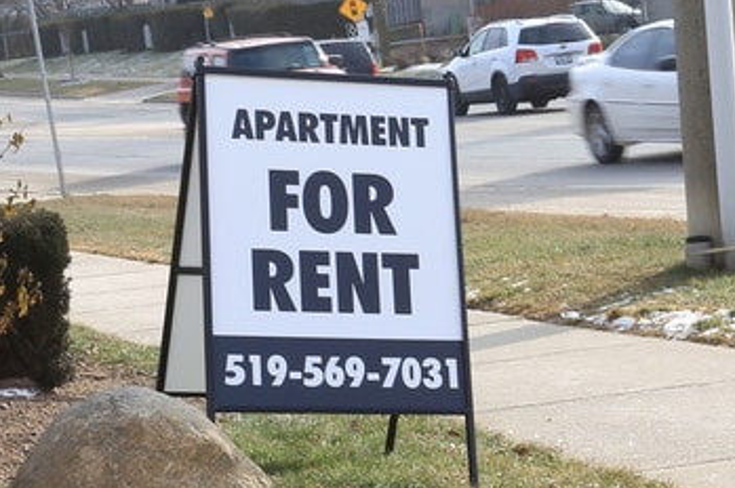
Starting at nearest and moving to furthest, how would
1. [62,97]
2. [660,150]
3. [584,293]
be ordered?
[584,293] → [660,150] → [62,97]

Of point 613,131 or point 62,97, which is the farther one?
point 62,97

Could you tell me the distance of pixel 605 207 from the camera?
59.6 ft

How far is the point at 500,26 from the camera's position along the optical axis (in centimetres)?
3676

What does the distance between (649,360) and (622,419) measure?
4.65 feet

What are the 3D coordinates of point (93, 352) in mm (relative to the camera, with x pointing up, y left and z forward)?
(-593, 1497, 10665)

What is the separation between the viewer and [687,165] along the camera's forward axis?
1174 cm

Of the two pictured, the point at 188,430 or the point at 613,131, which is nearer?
the point at 188,430

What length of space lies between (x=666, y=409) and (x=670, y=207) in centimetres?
948

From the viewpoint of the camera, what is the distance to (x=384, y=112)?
7163 millimetres

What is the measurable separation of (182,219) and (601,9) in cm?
5589

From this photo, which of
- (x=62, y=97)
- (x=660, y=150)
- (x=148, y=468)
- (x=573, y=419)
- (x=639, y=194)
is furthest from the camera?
(x=62, y=97)

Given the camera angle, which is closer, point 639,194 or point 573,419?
point 573,419

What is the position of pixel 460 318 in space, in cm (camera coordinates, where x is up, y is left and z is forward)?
(-27, -34, 713)

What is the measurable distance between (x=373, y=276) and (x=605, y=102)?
15388mm

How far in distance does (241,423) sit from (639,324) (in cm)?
302

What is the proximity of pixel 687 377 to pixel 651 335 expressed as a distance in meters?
1.35

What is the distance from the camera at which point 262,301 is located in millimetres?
6902

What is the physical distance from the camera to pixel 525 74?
35.7 meters

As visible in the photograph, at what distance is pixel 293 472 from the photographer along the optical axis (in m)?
7.22

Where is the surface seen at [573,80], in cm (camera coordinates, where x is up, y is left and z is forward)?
(190, -240, 2277)

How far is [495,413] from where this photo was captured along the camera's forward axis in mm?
8498

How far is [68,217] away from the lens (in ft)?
71.8
